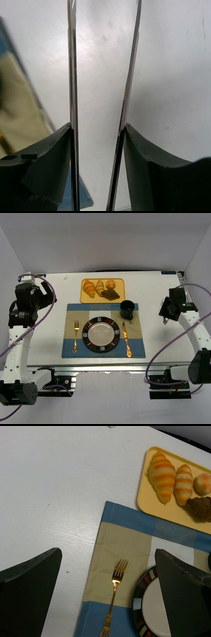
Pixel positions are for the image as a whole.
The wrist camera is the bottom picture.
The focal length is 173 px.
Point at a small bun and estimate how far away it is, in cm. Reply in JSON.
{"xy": [204, 484], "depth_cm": 52.3}
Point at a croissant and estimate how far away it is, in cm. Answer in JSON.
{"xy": [183, 484], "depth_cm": 50.1}
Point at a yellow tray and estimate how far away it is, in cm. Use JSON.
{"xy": [170, 511], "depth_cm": 50.9}
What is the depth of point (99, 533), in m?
0.436
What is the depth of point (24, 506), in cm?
40.1
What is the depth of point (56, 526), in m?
0.413
